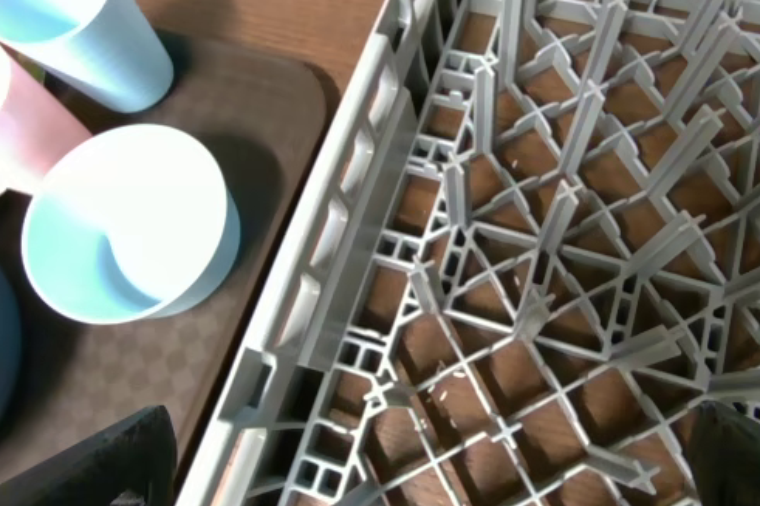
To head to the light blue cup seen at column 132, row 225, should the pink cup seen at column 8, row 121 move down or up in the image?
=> down
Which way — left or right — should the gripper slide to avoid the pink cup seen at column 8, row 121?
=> right
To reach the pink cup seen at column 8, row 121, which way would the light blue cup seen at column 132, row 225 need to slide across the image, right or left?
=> left
